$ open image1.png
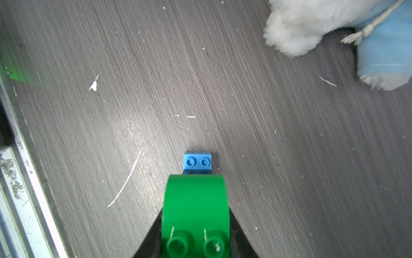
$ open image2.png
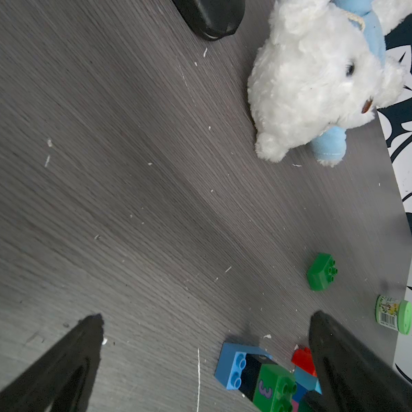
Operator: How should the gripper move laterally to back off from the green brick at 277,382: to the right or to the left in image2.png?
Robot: Left
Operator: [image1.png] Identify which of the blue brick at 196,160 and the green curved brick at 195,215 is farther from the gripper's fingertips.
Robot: The blue brick
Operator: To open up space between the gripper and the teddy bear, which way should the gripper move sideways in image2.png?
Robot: Left
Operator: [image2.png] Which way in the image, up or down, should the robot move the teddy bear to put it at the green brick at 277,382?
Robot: Down
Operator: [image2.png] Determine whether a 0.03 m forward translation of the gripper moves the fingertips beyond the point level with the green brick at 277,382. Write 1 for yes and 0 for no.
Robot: 0
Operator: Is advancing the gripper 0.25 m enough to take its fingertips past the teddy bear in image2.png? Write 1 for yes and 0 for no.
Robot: 1
